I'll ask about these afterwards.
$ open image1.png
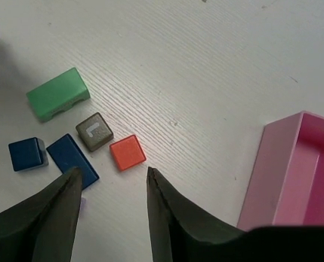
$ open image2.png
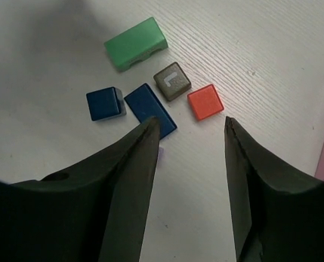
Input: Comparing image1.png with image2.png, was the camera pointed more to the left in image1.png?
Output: no
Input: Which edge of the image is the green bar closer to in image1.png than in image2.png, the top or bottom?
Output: bottom
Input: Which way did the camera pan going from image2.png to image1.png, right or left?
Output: right
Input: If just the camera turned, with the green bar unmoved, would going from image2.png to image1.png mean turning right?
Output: yes
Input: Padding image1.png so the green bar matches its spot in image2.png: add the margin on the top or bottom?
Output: bottom
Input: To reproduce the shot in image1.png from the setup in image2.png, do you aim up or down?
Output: up
